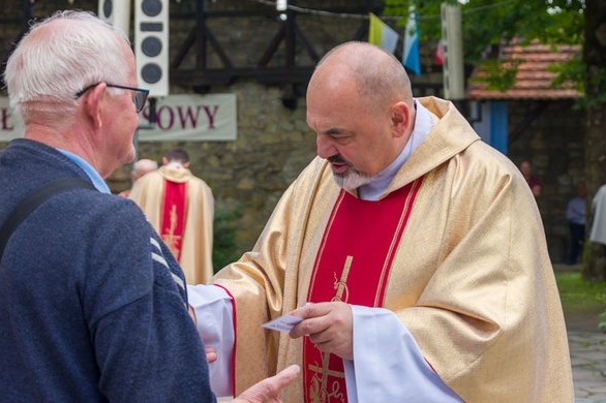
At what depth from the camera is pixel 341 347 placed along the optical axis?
285cm

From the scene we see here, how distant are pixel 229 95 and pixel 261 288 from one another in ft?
53.0

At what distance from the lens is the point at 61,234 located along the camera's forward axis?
202cm

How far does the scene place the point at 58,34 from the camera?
85.0 inches

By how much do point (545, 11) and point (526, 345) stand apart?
1176 centimetres

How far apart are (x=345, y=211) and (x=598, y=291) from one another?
12375mm

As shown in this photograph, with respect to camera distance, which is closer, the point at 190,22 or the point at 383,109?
the point at 383,109

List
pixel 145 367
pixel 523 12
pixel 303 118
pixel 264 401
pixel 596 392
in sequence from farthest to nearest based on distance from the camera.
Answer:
pixel 303 118, pixel 523 12, pixel 596 392, pixel 264 401, pixel 145 367

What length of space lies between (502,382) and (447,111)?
784 mm

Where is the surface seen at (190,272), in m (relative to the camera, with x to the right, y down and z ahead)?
(-1.09, 0.69, 11.90)

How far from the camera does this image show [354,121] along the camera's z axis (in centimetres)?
301

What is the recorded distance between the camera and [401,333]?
2834 mm

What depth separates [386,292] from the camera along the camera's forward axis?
3.08 meters

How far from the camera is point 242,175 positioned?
19619mm

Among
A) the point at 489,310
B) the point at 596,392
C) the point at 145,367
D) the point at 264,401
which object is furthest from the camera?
the point at 596,392

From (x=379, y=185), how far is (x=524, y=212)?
421 mm

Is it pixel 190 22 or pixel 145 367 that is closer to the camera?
pixel 145 367

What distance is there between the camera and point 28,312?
2.01 m

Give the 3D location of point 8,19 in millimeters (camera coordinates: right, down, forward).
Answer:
(-4844, -3005, 20214)

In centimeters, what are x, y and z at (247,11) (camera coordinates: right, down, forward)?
(-86, -295, 1913)

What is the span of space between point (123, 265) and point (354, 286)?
1262 mm

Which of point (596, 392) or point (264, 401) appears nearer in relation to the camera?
point (264, 401)

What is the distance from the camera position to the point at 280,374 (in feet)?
8.09
